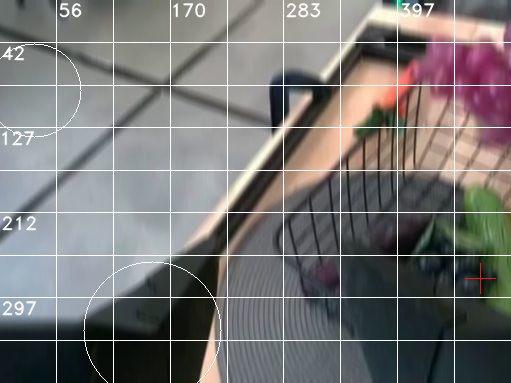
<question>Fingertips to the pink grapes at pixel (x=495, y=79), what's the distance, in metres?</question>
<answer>About 0.240 m from the pink grapes at pixel (x=495, y=79).</answer>
